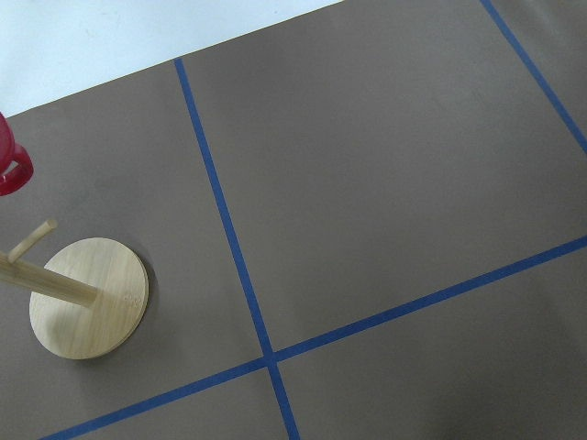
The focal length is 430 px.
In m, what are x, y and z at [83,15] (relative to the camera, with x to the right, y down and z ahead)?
(-0.314, -0.311, 0.636)

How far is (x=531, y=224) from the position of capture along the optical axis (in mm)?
444

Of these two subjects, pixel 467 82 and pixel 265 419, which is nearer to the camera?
pixel 265 419

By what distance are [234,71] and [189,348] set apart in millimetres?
339

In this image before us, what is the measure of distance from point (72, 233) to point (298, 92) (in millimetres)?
312

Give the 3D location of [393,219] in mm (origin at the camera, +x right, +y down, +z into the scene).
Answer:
(107, -3, 458)

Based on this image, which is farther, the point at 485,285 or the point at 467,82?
the point at 467,82

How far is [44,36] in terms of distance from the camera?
0.626 metres

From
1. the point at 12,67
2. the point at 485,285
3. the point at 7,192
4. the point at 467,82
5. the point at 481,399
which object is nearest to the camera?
the point at 7,192

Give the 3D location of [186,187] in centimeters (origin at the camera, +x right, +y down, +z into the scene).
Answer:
(-12.4, -4.1, 49.3)

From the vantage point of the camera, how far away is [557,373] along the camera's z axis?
1.296ft

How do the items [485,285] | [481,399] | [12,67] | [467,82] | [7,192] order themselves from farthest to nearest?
[12,67], [467,82], [485,285], [481,399], [7,192]

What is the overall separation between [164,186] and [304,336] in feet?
0.769

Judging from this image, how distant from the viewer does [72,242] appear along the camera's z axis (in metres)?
0.482

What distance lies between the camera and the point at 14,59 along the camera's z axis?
0.608 metres

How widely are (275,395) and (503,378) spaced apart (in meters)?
0.214

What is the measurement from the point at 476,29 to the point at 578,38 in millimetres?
120

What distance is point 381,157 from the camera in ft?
1.589

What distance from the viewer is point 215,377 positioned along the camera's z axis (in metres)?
0.421

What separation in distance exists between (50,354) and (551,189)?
55.5 centimetres

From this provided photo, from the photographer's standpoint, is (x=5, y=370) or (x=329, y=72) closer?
(x=5, y=370)

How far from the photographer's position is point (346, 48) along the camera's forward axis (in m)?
0.539

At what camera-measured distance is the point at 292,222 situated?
46.8cm
